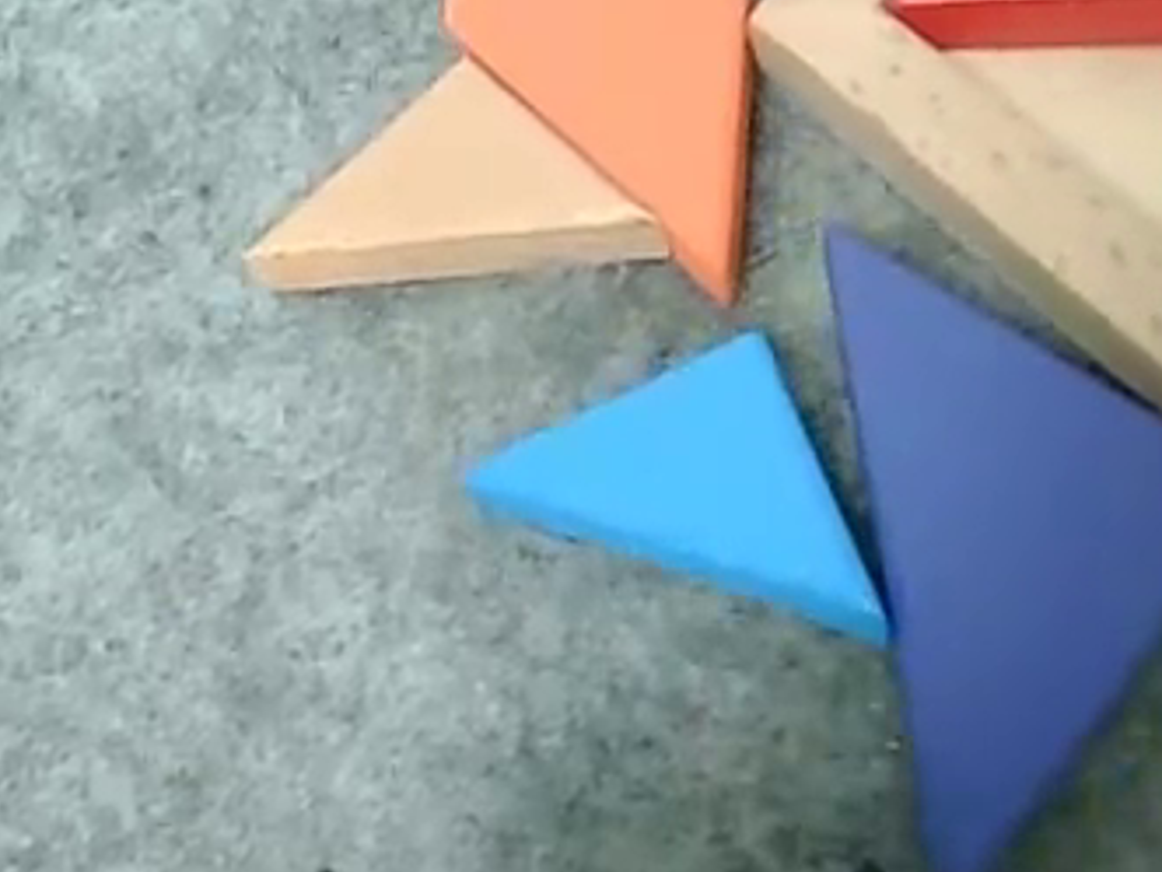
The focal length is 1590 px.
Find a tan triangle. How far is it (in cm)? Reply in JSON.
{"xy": [467, 187], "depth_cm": 16.1}
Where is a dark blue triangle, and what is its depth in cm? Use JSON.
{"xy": [1058, 527], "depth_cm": 13.4}
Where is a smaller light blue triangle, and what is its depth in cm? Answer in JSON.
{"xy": [691, 474], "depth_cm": 14.5}
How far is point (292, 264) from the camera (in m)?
0.167
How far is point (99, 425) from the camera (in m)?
0.173
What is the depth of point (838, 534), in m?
0.140
